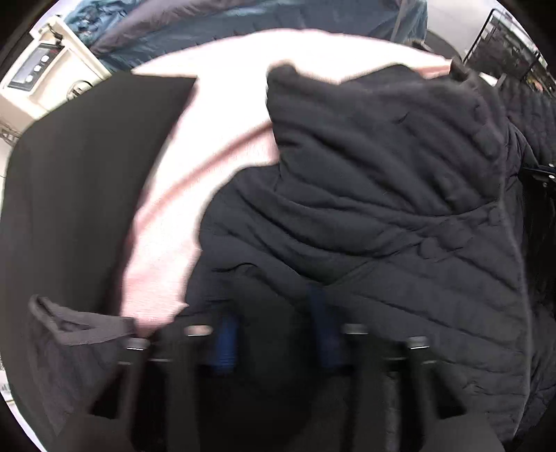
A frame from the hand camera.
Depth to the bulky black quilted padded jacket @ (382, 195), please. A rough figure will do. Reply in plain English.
The estimated depth of the bulky black quilted padded jacket @ (382, 195) from the camera is 13 cm.
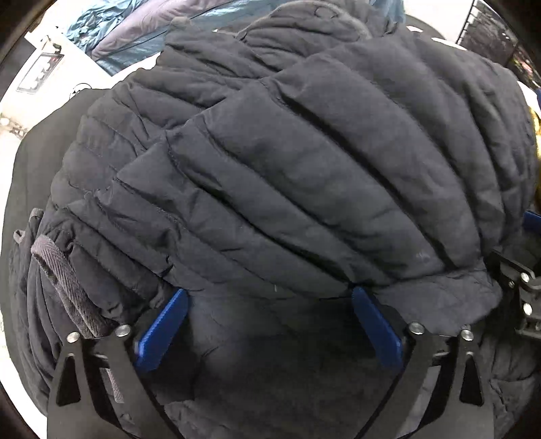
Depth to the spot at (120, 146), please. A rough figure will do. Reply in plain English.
The estimated depth of the spot at (120, 146) from the camera is 12 cm.
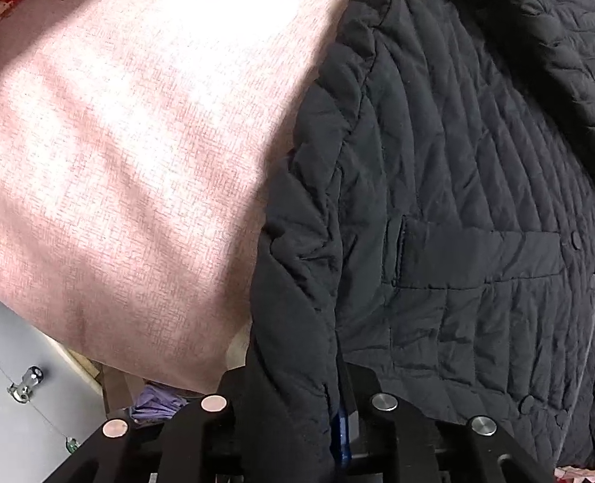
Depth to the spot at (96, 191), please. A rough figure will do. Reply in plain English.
The estimated depth of the spot at (96, 191) from the camera is 11 cm.
